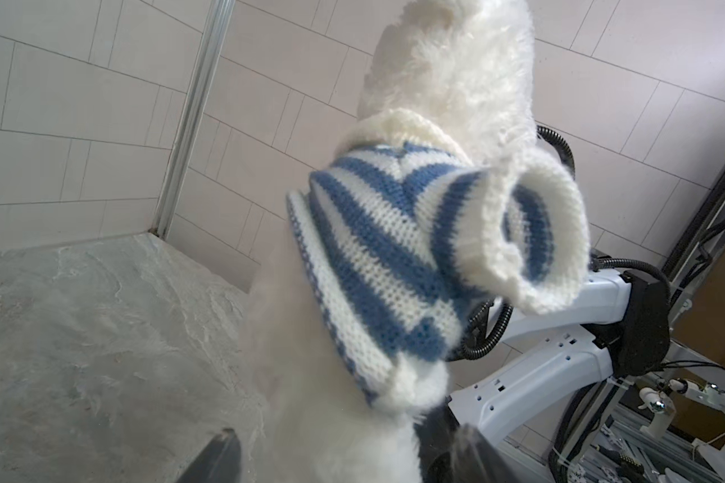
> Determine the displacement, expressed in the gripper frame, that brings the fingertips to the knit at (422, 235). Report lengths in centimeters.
Right 2.5 cm, up 3.5 cm, forward 4.0 cm.
